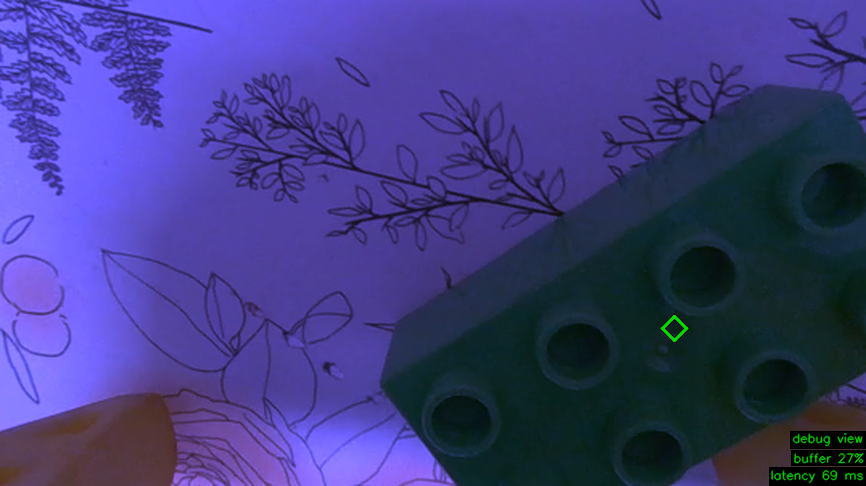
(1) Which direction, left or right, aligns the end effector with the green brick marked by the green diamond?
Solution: Right
